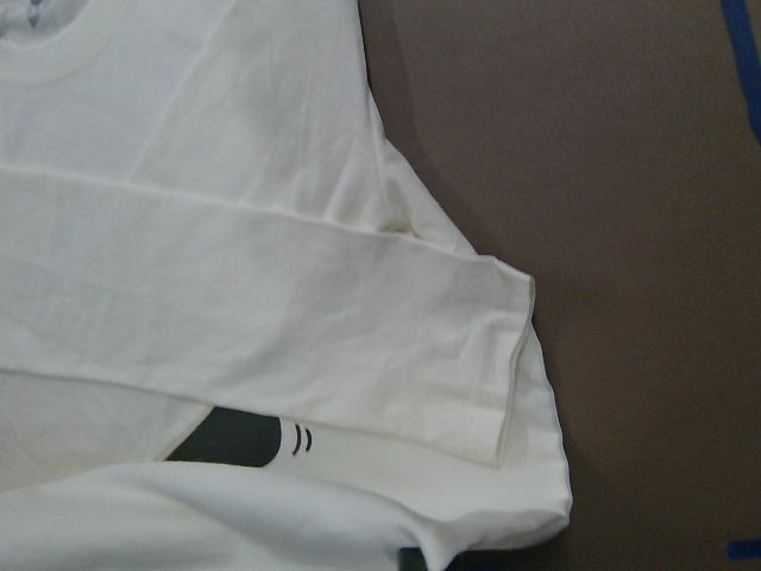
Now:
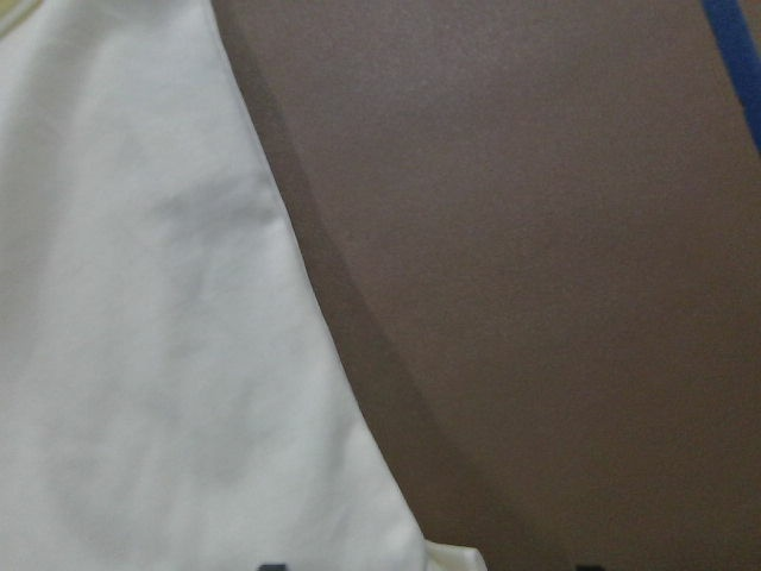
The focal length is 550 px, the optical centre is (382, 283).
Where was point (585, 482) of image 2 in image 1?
[587, 199]
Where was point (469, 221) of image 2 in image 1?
[533, 46]
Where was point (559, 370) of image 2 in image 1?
[578, 134]
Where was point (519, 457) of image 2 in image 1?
[550, 184]
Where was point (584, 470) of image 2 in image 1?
[587, 192]
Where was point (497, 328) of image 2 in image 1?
[544, 110]
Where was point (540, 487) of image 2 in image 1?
[560, 201]
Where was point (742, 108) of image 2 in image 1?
out of view
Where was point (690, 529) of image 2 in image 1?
[646, 227]
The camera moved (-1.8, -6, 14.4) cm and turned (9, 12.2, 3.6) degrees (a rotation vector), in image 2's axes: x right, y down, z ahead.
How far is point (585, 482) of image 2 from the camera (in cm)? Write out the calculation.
Match in image 1: (587, 199)
Lens distortion: small
Corrected for the turn = (587, 199) rotated by (-9, -12.2, -3.6) degrees = (457, 280)
Shift in y = 280 − 482 = -202 px
Pixels from centre = 280 − 283 = -3 px
Depth = (focal length × move down − pixels from centre × move ahead) ÷ shift = (550 × (-6) − (-3) × 14.4) ÷ (-202) = (-3300 − (-43.2)) ÷ (-202) = -3256.8 ÷ (-202) = 16.1 cm
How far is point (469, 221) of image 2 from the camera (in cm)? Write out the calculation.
Match in image 1: (533, 46)
Lens distortion: small
Corrected for the turn = (533, 46) rotated by (-9, -12.2, -3.6) degrees = (396, 144)
Shift in y = 144 − 221 = -77 px
Pixels from centre = 144 − 283 = -139 px
Depth = (focal length × move down − pixels from centre × move ahead) ÷ shift = (550 × (-6) − (-139) × 14.4) ÷ (-77) = (-3300 − (-2001.6)) ÷ (-77) = -1298.4 ÷ (-77) = 16.9 cm
